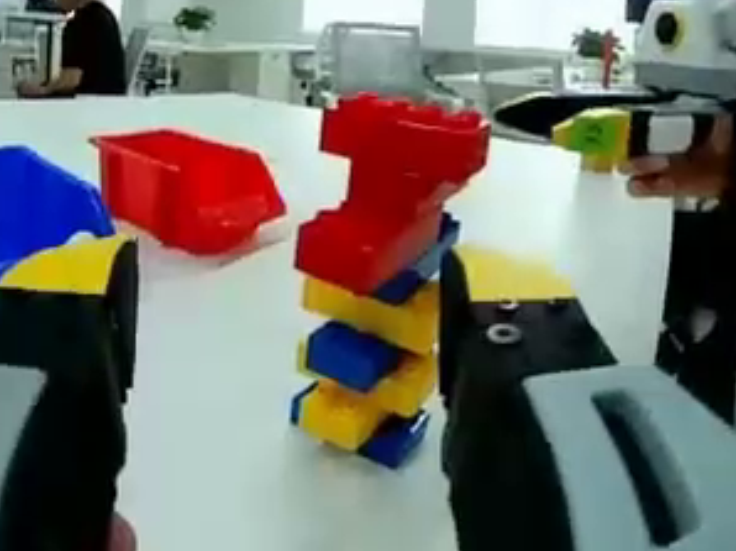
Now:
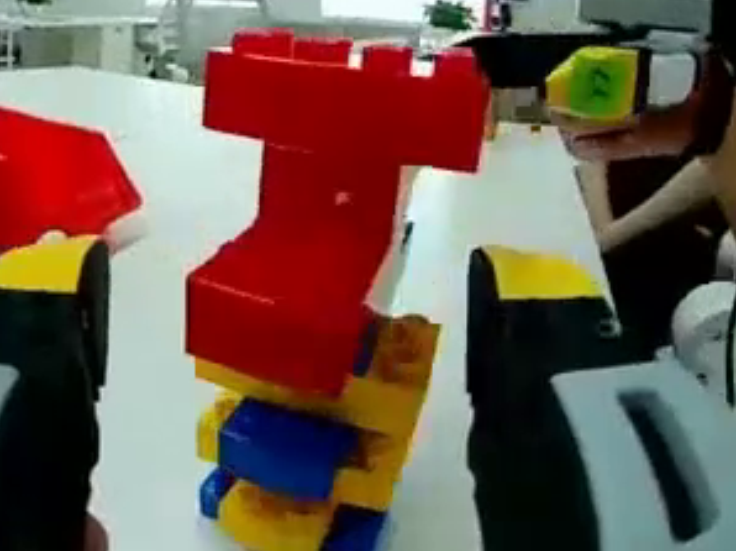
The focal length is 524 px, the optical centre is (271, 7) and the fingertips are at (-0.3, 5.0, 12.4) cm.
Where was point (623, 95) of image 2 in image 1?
[616, 145]
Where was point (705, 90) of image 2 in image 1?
[728, 143]
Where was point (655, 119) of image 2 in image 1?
[684, 165]
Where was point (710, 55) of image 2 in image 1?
[731, 114]
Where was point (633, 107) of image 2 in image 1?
[628, 154]
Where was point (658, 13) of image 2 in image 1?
[686, 82]
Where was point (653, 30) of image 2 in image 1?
[681, 95]
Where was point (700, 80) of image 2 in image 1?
[710, 135]
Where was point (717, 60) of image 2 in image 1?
out of view
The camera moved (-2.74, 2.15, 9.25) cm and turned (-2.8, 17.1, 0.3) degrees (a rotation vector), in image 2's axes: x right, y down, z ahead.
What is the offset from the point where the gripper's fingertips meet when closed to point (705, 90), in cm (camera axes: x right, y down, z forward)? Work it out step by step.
Match in image 1: (728, 143)
Lens distortion: too large to triangulate
Depth ≈ 22.1 cm
Right of the camera ≈ 24.9 cm
Down from the camera ≈ 4.7 cm
From the fingertips = (right, down, depth) - fingertips = (24.9, 4.7, 22.1) - (-0.3, 5.0, 12.4) = (25.2, -0.3, 9.7) cm
Would closing now pinch that exact spot? no
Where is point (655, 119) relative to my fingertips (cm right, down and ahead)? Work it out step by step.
Match in image 1: (684, 165)
Lens distortion: too large to triangulate
Depth ≈ 23.1 cm
Right of the camera ≈ 21.6 cm
Down from the camera ≈ 6.3 cm
From the fingertips = (right, down, depth) - fingertips = (21.6, 6.3, 23.1) - (-0.3, 5.0, 12.4) = (21.9, 1.3, 10.7) cm
Would closing now pinch that exact spot? no
